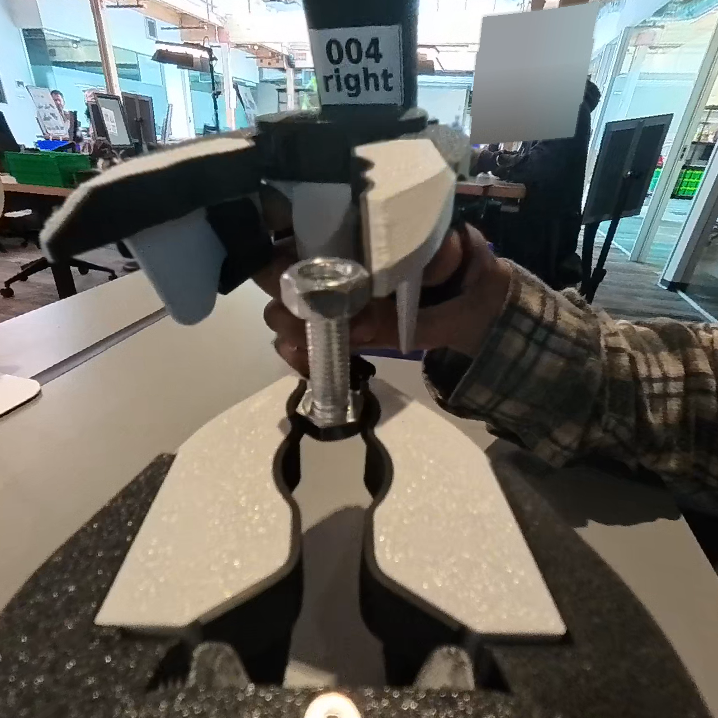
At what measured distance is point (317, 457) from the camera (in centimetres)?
36.4

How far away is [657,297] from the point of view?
3704mm

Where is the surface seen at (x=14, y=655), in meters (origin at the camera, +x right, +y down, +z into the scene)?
(-0.045, 0.039, 0.051)

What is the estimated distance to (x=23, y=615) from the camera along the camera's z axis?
0.057m

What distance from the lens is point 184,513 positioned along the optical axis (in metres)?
0.075

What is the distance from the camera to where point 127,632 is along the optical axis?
56mm

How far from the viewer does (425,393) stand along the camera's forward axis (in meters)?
0.481

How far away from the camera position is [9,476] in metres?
0.314

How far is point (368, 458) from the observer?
0.335 feet

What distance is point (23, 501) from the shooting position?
29.2 centimetres
